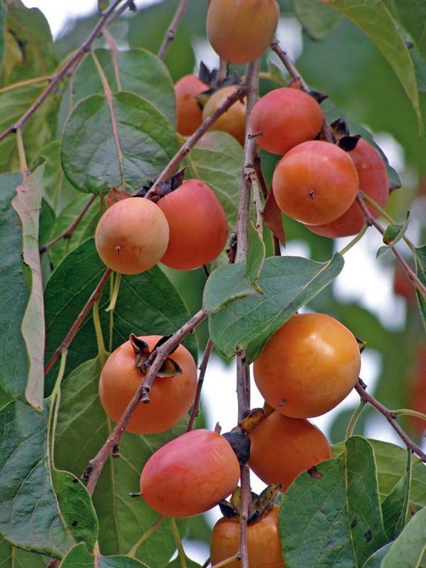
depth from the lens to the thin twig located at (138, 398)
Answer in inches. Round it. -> Approx. 20 inches
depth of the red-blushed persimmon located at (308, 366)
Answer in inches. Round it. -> Approx. 20 inches
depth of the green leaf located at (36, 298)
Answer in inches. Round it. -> Approx. 21 inches
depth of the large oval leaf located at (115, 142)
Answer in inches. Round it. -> Approx. 24 inches
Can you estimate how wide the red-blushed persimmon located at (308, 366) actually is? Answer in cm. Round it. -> Approx. 5 centimeters
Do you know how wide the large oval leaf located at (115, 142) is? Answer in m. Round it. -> Approx. 0.05 meters
